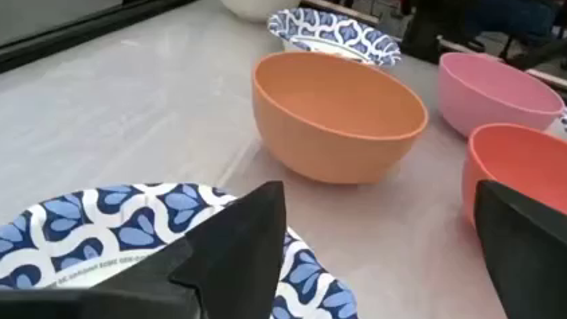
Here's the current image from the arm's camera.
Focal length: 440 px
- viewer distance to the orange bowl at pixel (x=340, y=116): 44.0 centimeters.
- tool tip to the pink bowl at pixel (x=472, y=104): 40.1 centimeters.
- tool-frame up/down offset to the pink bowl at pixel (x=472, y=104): Down 8.6 centimeters.
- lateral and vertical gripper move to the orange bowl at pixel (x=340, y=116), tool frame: Left 1.1 centimeters, down 8.5 centimeters.
